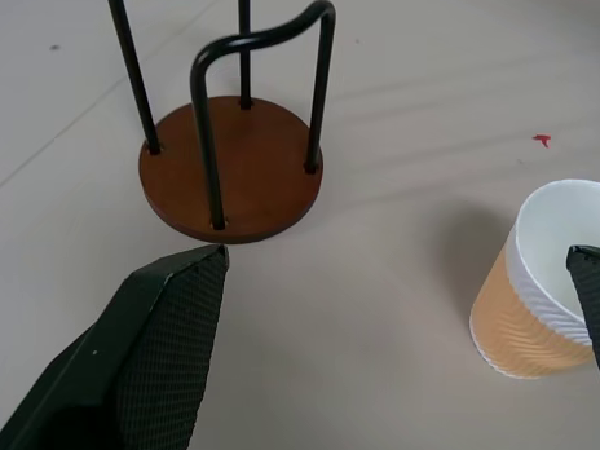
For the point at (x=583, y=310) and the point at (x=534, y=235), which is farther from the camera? point at (x=534, y=235)
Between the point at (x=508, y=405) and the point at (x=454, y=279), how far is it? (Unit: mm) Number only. 71
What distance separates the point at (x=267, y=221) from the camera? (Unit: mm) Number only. 285
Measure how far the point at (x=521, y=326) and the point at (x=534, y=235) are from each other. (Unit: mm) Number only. 38
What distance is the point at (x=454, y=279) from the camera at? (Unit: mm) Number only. 280
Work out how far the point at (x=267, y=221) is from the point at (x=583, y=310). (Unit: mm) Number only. 204
